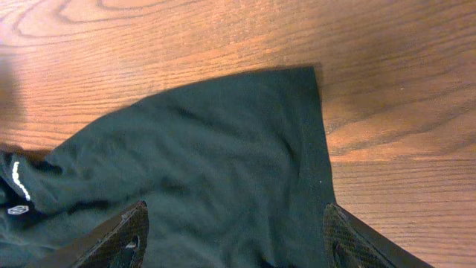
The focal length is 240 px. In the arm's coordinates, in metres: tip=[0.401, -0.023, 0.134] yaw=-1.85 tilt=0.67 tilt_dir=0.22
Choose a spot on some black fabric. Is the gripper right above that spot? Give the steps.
Black fabric: pixel (212, 151)
Going straight down, the gripper lands at: (290, 190)
Gap right in the picture ≈ -0.082 m
Gap up in the picture ≈ 0.038 m
Picture right, in the arm's axes = (cos(yaw), sin(yaw)) = (cos(-1.85), sin(-1.85)) = (-0.276, -0.961)
Picture up, in the arm's axes = (-sin(yaw), cos(yaw)) = (0.961, -0.276)
Move = gap right * picture right + gap up * picture up = -0.082 * (-0.276, -0.961) + 0.038 * (0.961, -0.276) = (0.059, 0.068) m
Target = tip + move = (0.401, -0.023) + (0.059, 0.068) = (0.460, 0.045) m
Distance to move = sqrt(0.059^2 + 0.068^2) = 0.090 m
Lined up (within 0.02 m)? 0.090 >= 0.02, so no
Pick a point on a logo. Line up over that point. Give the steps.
Logo: pixel (20, 209)
Going straight down, the gripper lands at: (290, 190)
Gap right in the picture ≈ -0.384 m
Gap up in the picture ≈ -0.042 m
Picture right, in the arm's axes = (cos(yaw), sin(yaw)) = (cos(-1.85), sin(-1.85)) = (-0.276, -0.961)
Picture up, in the arm's axes = (-sin(yaw), cos(yaw)) = (0.961, -0.276)
Move = gap right * picture right + gap up * picture up = -0.384 * (-0.276, -0.961) + (-0.042) * (0.961, -0.276) = (0.066, 0.381) m
Target = tip + move = (0.401, -0.023) + (0.066, 0.381) = (0.467, 0.358) m
Distance to move = sqrt(0.066^2 + 0.381^2) = 0.387 m
Already lined up (within 0.02 m)? 0.387 >= 0.02, so no
